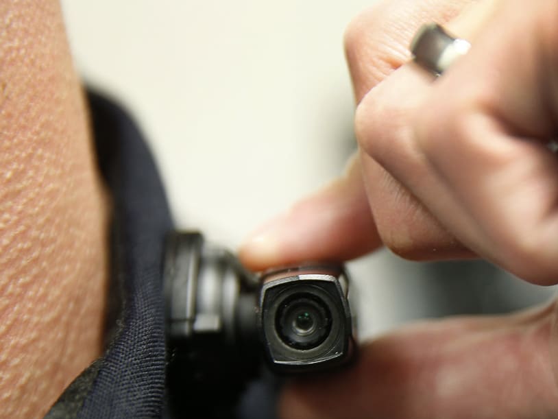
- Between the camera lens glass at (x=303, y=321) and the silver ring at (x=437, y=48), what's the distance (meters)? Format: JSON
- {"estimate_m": 0.064}
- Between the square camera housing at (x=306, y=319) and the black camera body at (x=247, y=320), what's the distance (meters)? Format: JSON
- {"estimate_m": 0.024}
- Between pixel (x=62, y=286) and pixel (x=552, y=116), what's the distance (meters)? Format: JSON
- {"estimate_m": 0.102}
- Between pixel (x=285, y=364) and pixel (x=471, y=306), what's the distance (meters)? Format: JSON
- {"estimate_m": 0.120}
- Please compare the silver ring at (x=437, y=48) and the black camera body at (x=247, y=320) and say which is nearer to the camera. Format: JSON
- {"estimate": "silver ring"}
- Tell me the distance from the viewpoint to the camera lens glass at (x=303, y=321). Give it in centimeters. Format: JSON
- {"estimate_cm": 20.5}
